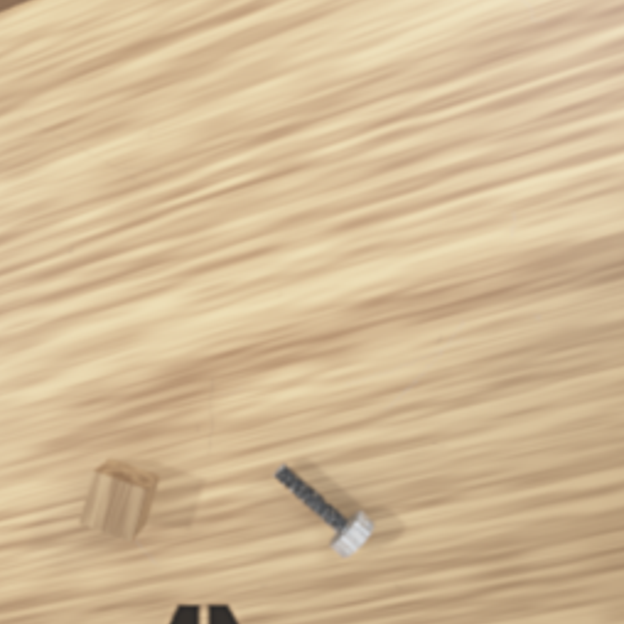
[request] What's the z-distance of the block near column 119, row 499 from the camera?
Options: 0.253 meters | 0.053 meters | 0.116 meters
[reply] 0.253 meters
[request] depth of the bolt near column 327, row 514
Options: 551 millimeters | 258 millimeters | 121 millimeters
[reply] 258 millimeters
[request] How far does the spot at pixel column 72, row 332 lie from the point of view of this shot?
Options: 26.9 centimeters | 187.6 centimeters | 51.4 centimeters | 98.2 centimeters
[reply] 26.9 centimeters
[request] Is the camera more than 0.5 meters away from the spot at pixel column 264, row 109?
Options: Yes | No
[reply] No
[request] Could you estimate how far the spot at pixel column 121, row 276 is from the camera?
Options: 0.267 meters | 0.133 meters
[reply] 0.267 meters
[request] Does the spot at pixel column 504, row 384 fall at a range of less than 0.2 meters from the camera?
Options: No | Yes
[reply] No
